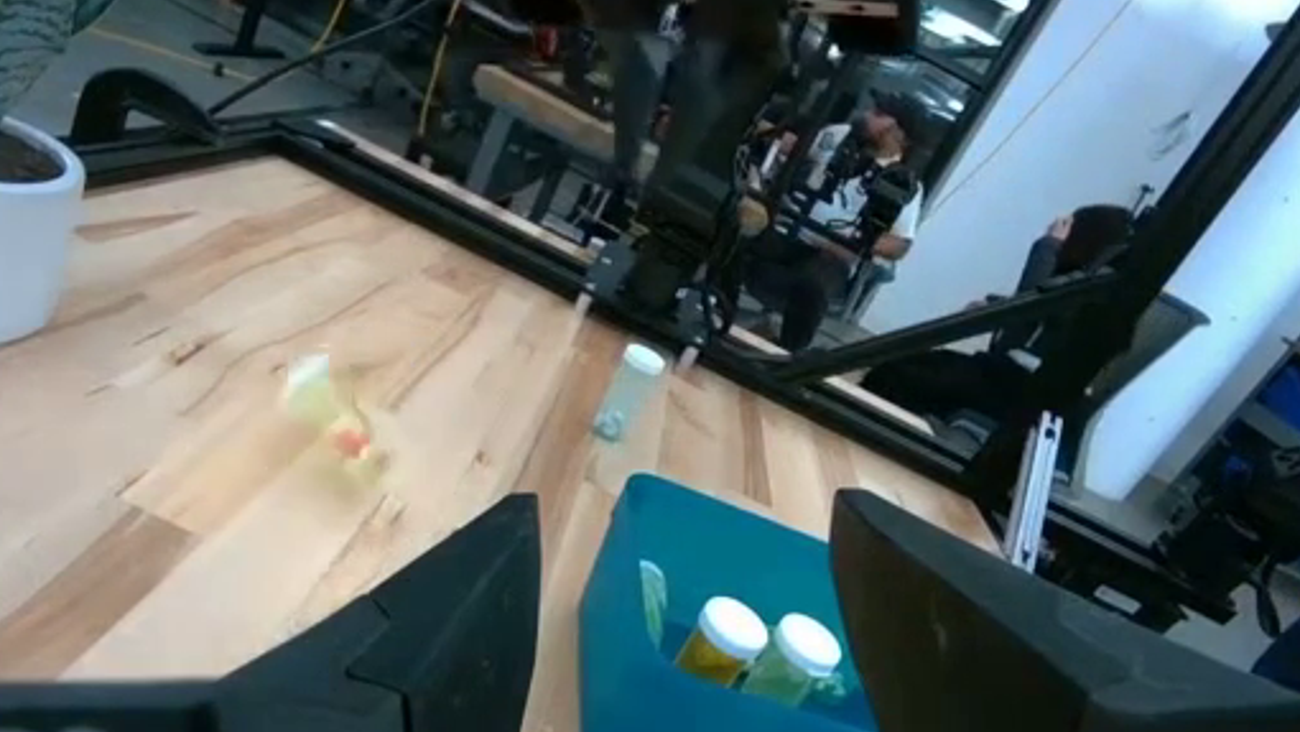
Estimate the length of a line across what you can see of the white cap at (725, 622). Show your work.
Actual size ≈ 2.7 cm
Edges: (705, 609), (762, 647)
Size in the image = √((762 - 705)² + (647 - 609)²) = 69 px
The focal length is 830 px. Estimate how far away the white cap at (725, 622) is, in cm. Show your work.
Distance = focal length · actual size / size in the image = 830 · 2.7 / 69 = 32.5 cm
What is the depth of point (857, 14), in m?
0.321
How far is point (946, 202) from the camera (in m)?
3.785
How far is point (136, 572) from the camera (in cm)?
29.9
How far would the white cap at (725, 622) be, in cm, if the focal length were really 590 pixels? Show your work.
Distance = focal length · actual size / size in the image = 590 · 2.7 / 69 = 23.1 cm
